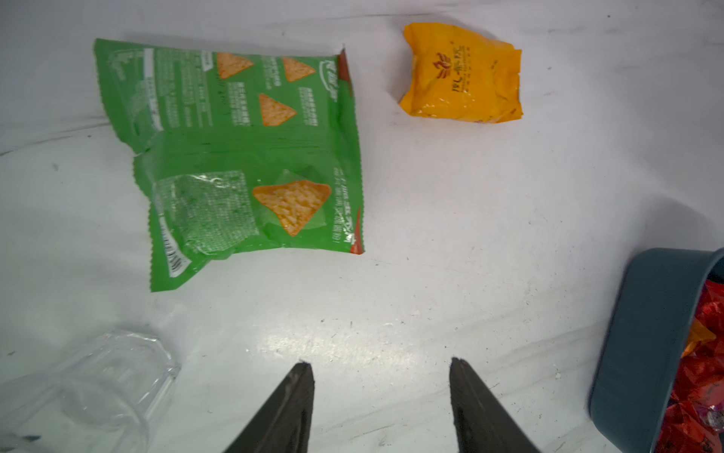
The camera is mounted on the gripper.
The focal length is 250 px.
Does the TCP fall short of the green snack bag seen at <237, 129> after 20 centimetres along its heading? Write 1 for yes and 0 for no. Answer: 0
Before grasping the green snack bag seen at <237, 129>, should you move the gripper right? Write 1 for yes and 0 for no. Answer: 0
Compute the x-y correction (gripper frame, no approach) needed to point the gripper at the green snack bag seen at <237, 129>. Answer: 7.0 centimetres left, then 7.0 centimetres up
